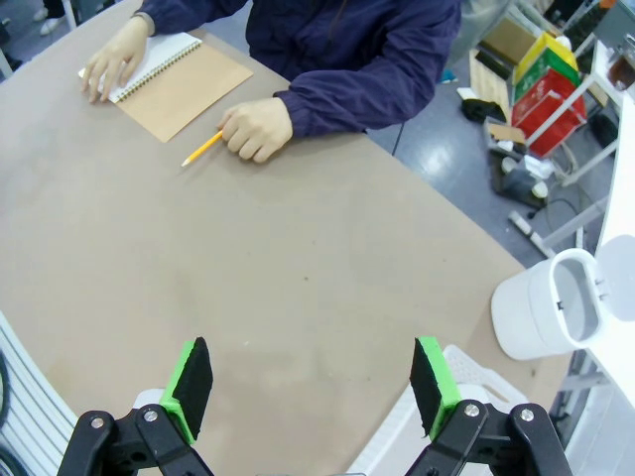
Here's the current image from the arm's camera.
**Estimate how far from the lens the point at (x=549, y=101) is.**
1609 mm.

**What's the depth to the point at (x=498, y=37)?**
2129 mm.

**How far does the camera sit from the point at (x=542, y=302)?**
389 mm.

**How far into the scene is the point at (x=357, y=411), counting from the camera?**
421 mm.

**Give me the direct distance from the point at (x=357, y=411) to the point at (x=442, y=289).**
210 mm.

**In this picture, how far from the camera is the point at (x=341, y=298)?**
470 mm.

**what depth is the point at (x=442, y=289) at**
500 mm.

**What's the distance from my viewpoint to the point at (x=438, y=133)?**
1794 mm.

